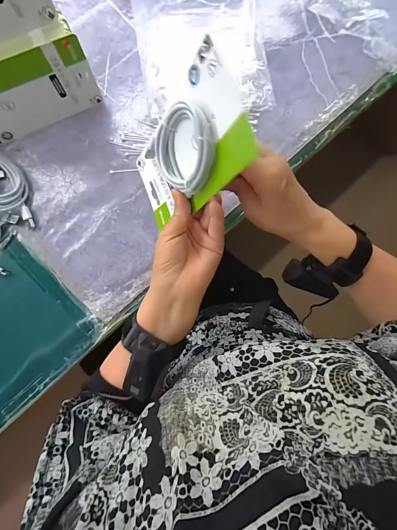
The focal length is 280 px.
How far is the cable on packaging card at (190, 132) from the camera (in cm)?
27.2
